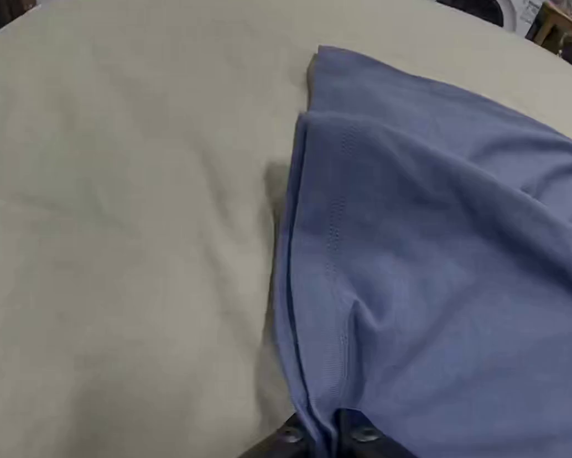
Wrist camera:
(1) what is distance of the surface at column 500, row 79 to the camera
Solution: 0.311m
(2) ok so the surface at column 368, row 34 and the surface at column 506, row 60, which one is further away from the camera in this shot
Solution: the surface at column 506, row 60
(3) What's the camera's distance to the surface at column 243, row 3?
Solution: 0.351m
(4) So how far away from us is the surface at column 211, row 26 in this picture?
Solution: 0.288m
